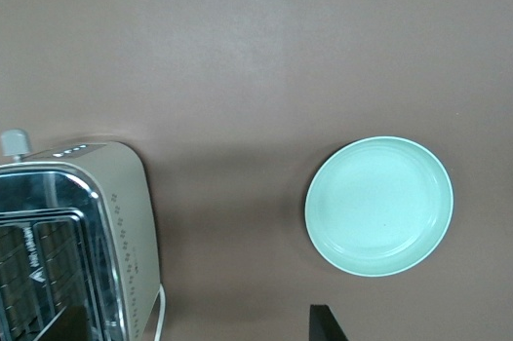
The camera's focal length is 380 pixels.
What does the pale mint plate measure across? -> Looks like 199 millimetres.
Which one is closer to the lens, the pale mint plate or the toaster, in this image? -> The closer one is the toaster.
